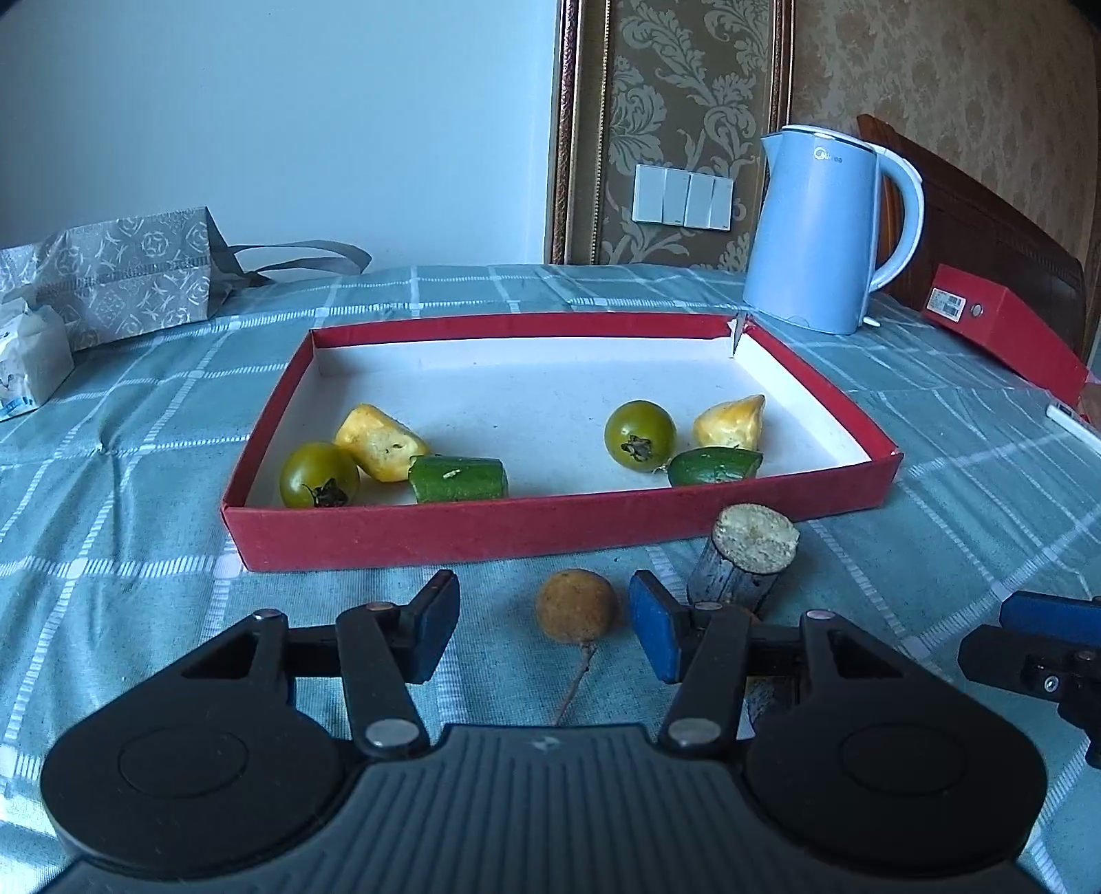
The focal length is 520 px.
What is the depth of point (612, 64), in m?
0.56
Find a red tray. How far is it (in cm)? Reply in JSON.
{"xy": [525, 389], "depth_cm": 31.1}
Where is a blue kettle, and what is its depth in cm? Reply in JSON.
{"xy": [812, 274], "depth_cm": 48.2}
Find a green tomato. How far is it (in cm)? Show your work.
Location: (640, 432)
Opposite edges: (606, 426), (674, 443)
Size in pixels = sqrt((674 - 606)**2 + (443 - 426)**2) = 70 px
Actual size ~ 3.3 cm
Depth = focal length * actual size / size in pixels = 520 * 3.3 / 70 = 24.5 cm
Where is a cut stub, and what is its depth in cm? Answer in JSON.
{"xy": [751, 544], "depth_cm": 17.2}
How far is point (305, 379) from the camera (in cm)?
28.6
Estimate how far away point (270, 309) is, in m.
0.45
